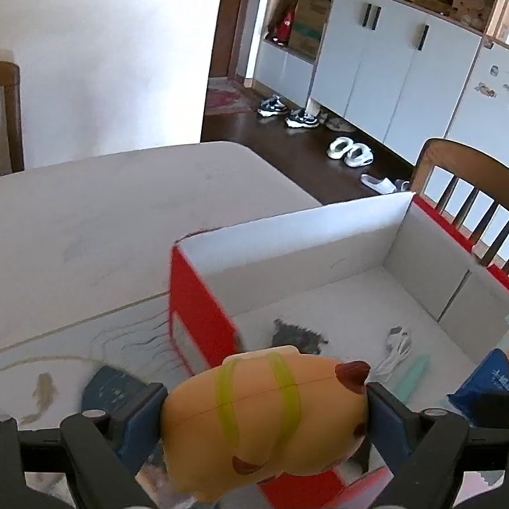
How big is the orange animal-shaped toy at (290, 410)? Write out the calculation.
Actual span: about 6.2 cm
Opposite edges: (164, 445), (364, 390)
Span in pixels = sqrt((364 - 164)^2 + (445 - 390)^2) = 207 px
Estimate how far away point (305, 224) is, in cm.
37.7
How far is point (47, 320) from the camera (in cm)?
36.3
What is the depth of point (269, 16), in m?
2.536
